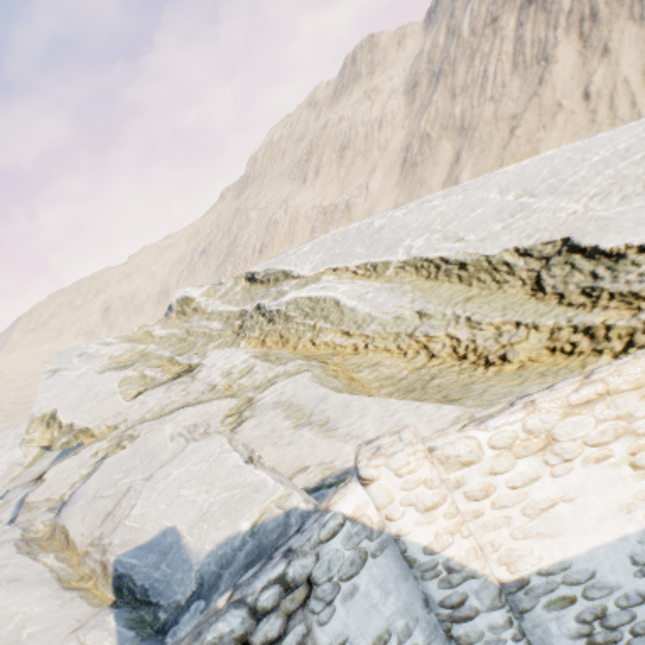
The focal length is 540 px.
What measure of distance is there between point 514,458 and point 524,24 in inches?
2177

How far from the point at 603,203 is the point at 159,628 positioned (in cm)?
924

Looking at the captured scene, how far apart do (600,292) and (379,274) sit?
407 centimetres

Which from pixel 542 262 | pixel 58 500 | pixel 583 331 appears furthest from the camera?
pixel 58 500

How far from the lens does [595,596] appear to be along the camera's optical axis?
5600mm

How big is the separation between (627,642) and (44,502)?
32.5 feet

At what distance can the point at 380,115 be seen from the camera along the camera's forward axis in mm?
77822

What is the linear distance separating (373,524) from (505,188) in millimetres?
8273

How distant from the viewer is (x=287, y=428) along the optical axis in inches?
338

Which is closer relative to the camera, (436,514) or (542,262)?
(436,514)

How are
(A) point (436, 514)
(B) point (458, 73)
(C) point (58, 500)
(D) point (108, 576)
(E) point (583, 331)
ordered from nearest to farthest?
(A) point (436, 514) → (D) point (108, 576) → (E) point (583, 331) → (C) point (58, 500) → (B) point (458, 73)

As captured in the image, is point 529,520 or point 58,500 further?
point 58,500

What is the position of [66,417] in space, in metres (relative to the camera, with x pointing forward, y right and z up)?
(13.05, -6.58, -2.45)

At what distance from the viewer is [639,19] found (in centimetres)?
3963

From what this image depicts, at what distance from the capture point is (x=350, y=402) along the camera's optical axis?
27.7 ft

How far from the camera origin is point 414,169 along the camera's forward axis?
5855cm

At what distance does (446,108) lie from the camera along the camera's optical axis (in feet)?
191

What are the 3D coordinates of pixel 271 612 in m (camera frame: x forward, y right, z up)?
(4.69, -0.47, -2.58)

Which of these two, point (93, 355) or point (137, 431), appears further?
point (93, 355)

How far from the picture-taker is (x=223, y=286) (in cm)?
1519

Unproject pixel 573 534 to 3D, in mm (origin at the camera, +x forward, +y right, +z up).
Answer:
(5527, 2401, -2079)

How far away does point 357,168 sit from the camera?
243 ft

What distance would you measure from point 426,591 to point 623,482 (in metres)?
2.16
